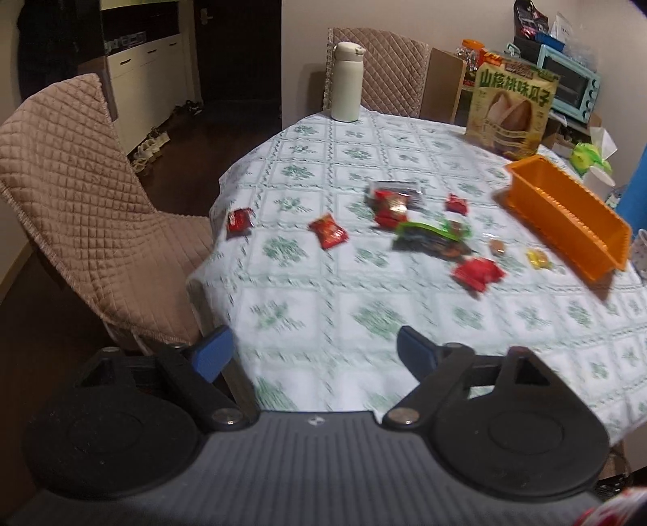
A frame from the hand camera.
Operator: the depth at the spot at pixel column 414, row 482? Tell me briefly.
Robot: Depth: 40 mm.
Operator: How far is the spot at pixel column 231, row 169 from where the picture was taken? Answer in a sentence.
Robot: That's 543 mm.
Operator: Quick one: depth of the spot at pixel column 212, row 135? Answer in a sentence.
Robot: The spot at pixel column 212, row 135 sits about 2248 mm away.
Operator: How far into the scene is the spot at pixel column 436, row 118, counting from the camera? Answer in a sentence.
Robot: It's roughly 1188 mm from the lens.
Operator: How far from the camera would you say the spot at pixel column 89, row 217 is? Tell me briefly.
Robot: 643 mm from the camera.
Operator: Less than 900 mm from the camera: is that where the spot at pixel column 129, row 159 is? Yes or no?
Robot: No.
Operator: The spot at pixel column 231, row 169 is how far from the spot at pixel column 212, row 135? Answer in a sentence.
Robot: They're about 2016 mm apart.
